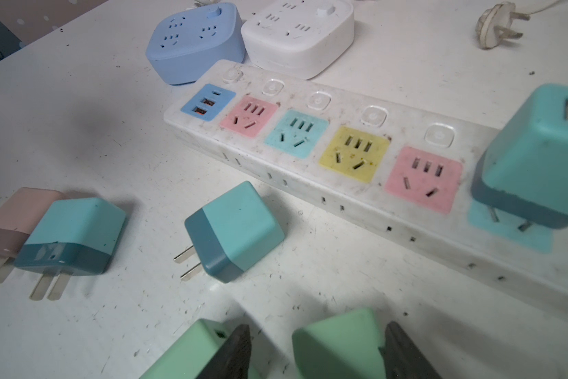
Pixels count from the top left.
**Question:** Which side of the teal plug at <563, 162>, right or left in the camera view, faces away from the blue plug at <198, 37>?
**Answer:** right

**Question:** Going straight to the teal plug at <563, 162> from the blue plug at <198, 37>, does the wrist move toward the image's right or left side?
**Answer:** right

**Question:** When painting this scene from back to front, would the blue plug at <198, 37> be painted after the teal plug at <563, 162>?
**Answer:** no

